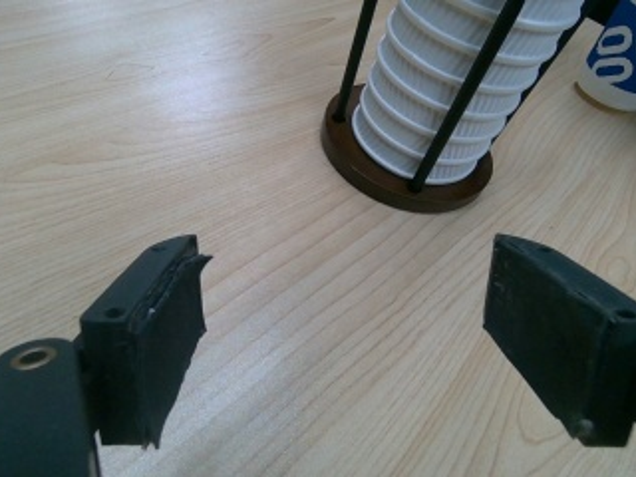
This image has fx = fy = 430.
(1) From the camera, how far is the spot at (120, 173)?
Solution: 21.1 centimetres
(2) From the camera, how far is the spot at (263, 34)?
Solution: 32.2 centimetres
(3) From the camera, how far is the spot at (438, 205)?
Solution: 24.0 centimetres
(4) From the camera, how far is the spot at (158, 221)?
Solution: 19.9 centimetres
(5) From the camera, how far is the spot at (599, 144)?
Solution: 33.5 centimetres
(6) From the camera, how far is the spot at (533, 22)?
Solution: 17.1 centimetres
